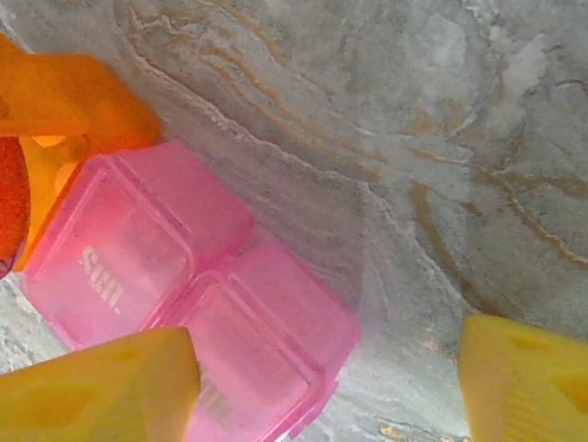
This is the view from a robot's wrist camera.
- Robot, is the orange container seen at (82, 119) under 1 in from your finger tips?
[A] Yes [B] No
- B
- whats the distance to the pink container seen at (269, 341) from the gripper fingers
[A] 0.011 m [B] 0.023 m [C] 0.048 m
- A
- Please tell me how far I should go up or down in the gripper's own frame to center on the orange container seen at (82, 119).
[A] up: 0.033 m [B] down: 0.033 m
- A
